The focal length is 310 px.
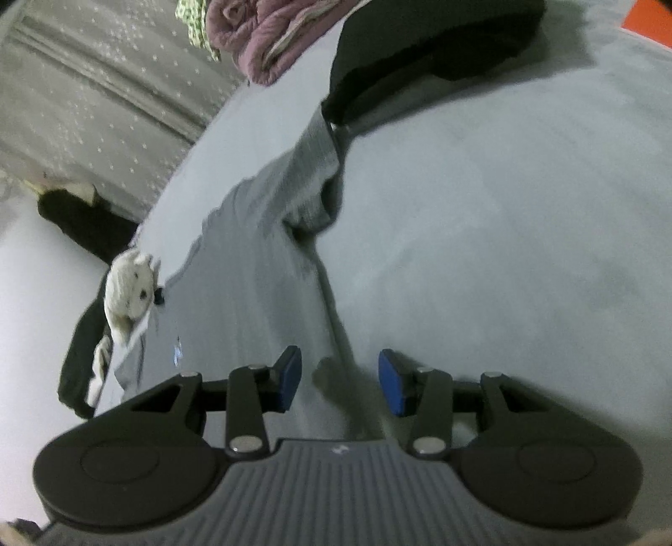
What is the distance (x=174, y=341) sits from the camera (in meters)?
0.364

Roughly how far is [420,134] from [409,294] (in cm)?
12.1

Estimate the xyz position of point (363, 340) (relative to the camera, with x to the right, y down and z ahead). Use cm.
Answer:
(1.4, 3.2, 16.3)

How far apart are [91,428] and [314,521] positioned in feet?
0.175

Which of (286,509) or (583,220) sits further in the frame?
(583,220)

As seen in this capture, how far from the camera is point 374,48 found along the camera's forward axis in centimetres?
18.1

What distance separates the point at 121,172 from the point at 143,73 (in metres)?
0.822

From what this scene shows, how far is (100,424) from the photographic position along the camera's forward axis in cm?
5.0

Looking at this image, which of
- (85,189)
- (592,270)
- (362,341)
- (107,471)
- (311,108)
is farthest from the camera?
(85,189)

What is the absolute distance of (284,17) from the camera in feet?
1.795

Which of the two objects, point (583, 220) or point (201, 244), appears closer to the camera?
point (583, 220)

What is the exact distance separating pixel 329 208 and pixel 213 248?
0.208 m

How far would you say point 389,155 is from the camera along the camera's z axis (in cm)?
21.3

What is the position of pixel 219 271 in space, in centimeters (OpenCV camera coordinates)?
(-13.3, -0.8, 33.2)

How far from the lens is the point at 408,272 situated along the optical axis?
16.1cm

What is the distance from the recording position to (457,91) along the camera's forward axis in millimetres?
187

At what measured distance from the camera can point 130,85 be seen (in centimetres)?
153.5

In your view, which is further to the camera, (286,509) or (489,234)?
(489,234)

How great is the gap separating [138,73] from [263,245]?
2313mm

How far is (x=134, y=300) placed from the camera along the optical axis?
576mm

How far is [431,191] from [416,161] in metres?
0.033

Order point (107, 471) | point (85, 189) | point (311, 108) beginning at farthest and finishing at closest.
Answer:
point (85, 189) → point (311, 108) → point (107, 471)

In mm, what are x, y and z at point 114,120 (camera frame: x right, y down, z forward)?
(-1668, -1182, 1651)
